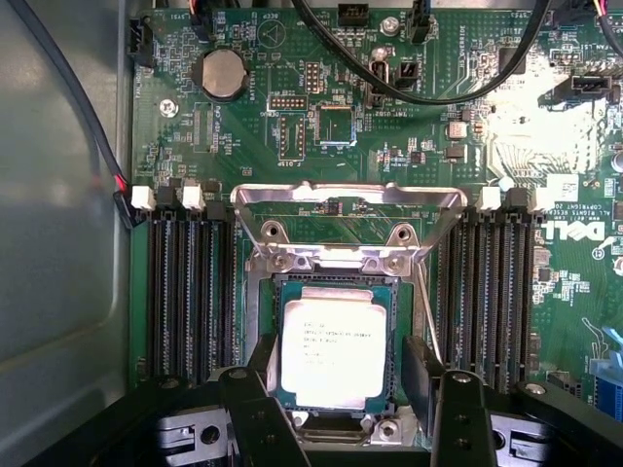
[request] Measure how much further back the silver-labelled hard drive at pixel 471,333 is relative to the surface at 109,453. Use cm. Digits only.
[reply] Silver-labelled hard drive not found
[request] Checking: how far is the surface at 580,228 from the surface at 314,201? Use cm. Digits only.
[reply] 11.3
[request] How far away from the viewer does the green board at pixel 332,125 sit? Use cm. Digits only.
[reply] 16.4
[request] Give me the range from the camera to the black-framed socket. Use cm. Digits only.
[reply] 15.9
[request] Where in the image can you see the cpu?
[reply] 334,353
